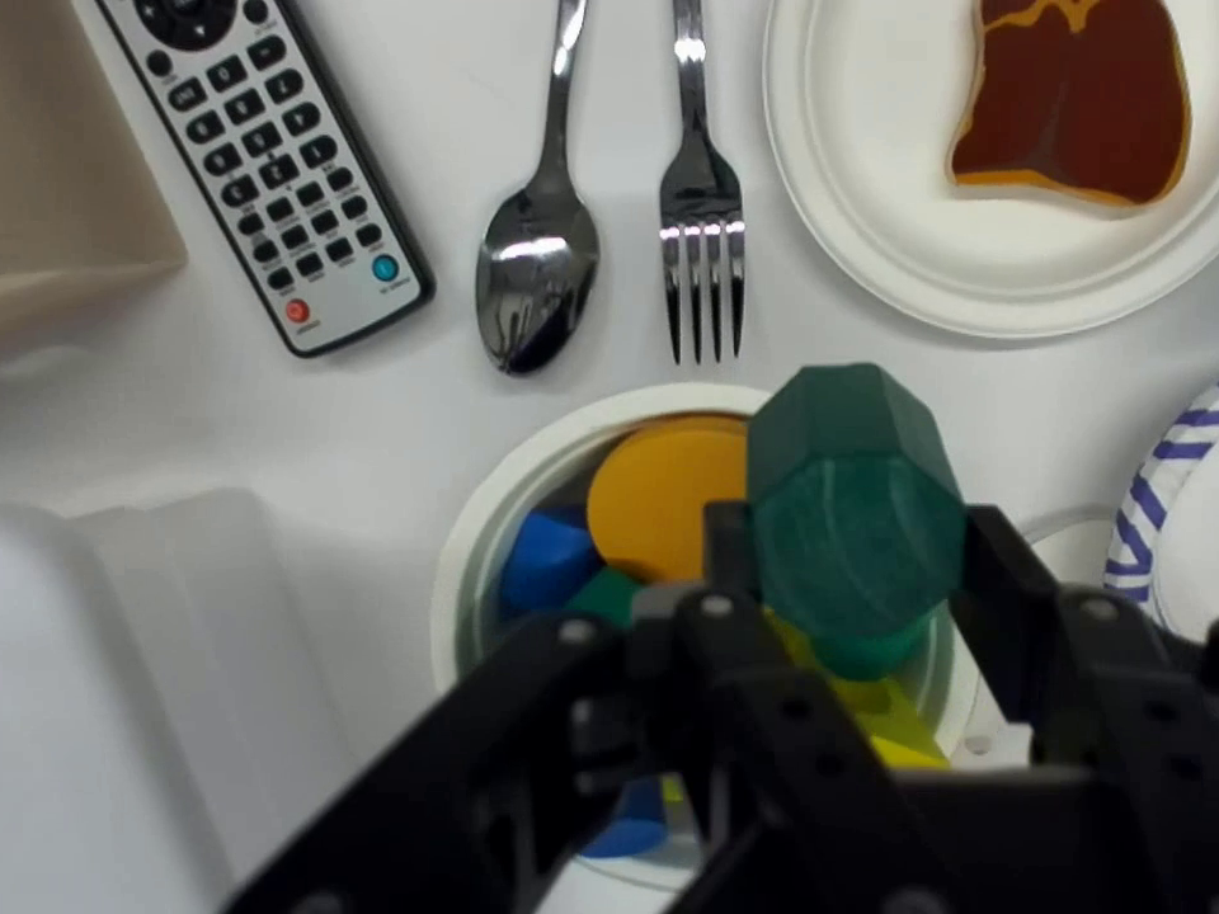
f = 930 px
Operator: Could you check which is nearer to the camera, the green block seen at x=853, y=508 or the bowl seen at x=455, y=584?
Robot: The green block is closer to the camera.
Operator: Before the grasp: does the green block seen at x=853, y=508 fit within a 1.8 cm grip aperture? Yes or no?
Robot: no
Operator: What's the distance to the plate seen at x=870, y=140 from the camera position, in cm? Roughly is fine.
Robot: About 27 cm.
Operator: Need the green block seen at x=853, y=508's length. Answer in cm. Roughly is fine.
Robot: I'd put the green block seen at x=853, y=508 at 5 cm.
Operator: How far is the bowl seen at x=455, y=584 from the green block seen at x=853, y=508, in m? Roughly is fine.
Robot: Somewhere around 0.14 m.
